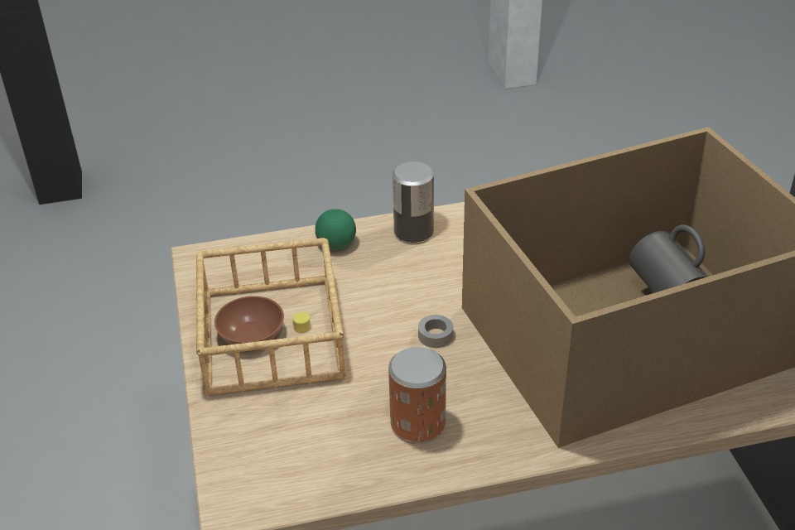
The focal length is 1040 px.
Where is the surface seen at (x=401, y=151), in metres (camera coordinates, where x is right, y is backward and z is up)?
(0.012, -3.390, 0.370)

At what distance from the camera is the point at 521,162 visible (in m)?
3.33

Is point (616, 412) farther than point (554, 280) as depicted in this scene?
No

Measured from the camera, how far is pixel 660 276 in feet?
4.86

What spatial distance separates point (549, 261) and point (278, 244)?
1.347 feet

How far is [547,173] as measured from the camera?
1.46m

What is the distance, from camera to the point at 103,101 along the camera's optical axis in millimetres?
3683

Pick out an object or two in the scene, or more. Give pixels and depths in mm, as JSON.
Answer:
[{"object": "can", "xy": [417, 393], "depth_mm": 1306}]

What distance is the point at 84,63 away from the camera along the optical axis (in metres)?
3.91

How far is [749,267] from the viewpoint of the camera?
50.83 inches

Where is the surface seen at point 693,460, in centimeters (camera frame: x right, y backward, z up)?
(67.7, -237.1, -44.6)

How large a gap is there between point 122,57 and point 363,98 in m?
0.98

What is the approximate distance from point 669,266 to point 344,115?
7.332ft

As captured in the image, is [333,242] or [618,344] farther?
[333,242]

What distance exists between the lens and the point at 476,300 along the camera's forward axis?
1.50 m

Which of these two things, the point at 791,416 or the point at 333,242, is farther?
the point at 333,242

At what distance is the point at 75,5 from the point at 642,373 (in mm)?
3607

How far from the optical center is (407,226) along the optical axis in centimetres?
167.3
